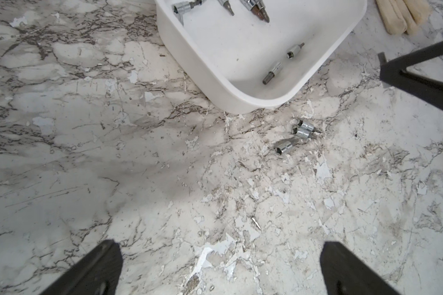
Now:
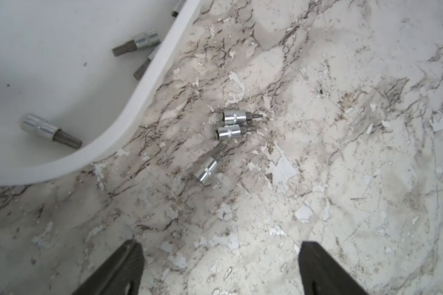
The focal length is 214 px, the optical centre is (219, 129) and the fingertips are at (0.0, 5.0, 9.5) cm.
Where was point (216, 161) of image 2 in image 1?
[291, 146]
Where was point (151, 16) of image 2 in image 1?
[276, 49]
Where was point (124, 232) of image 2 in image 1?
[231, 162]
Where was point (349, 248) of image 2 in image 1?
[350, 238]
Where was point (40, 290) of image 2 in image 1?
[182, 171]
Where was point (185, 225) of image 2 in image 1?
[263, 175]
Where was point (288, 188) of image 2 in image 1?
[323, 183]
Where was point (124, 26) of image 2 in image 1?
[261, 48]
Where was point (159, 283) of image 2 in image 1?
[241, 201]
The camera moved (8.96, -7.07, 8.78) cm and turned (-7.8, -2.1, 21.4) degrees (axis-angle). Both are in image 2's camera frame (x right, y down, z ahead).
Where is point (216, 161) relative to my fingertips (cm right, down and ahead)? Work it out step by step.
Same point in image 1: (291, 146)
Lens distortion: small
With the camera's turn undone = (291, 146) rotated by (7.8, 2.1, -21.4) degrees = (296, 88)
Shift in x = 296 - 216 = 80 px
Pixels from centre = 296 - 219 = 77 px
Depth = (focal length * move right - pixels from centre * move ahead) / shift = (214 * 8.96 - 77 * 8.78) / 80 = (1917.44 - 676.06) / 80 = 1241.38 / 80 = 15.5 cm
Right of the camera ≈ -0.2 cm
Down from the camera ≈ 2.1 cm
Offset = (right, down, depth) - fingertips = (-0.2, 2.1, 15.5) - (0.0, 5.0, 9.5) = (-0.2, -2.9, 6.0) cm
Between the fingers? no
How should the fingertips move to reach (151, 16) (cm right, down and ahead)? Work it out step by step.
Same point in image 1: (276, 49)
Lens distortion: small
With the camera's turn undone = (276, 49) rotated by (7.8, 2.1, -21.4) degrees = (247, -5)
Shift in x = 247 - 151 = 96 px
Pixels from centre = 247 - 219 = 28 px
Depth = (focal length * move right - pixels from centre * move ahead) / shift = (214 * 8.96 - 28 * 8.78) / 96 = (1917.44 - 245.84) / 96 = 1671.6 / 96 = 17.4 cm
Right of the camera ≈ -5.6 cm
Down from the camera ≈ -8.7 cm
Offset = (right, down, depth) - fingertips = (-5.6, -8.7, 17.4) - (0.0, 5.0, 9.5) = (-5.6, -13.7, 7.9) cm
Between the fingers? no
